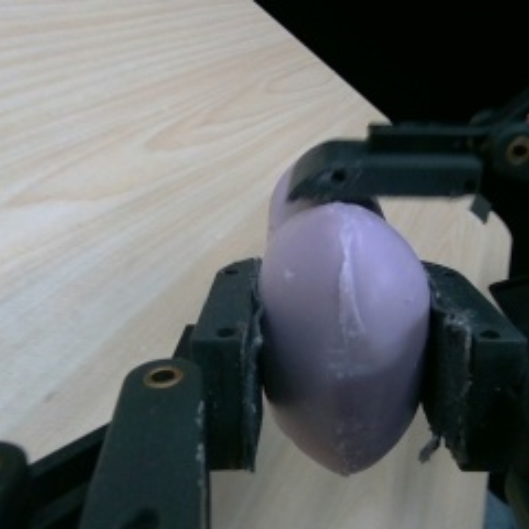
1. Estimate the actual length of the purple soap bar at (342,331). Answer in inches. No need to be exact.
2 inches.
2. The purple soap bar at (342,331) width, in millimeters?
29 millimeters.
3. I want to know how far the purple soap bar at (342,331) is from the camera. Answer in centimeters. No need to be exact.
8 centimeters.
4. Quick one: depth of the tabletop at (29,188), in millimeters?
208 millimeters.
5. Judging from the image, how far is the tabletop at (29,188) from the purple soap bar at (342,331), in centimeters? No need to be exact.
19 centimeters.
